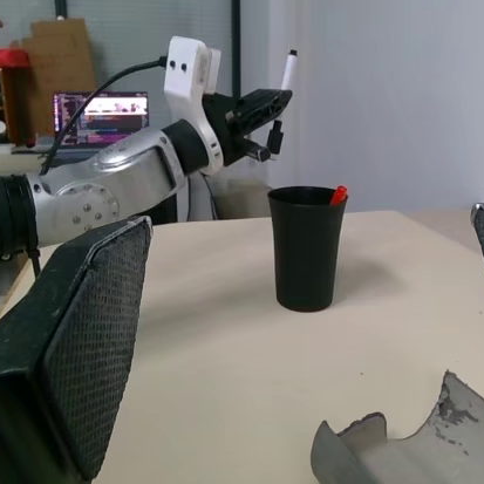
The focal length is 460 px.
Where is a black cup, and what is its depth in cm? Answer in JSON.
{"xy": [299, 244], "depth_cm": 44.2}
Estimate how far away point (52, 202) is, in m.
0.342
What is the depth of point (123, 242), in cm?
8.3
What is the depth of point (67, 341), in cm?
6.1
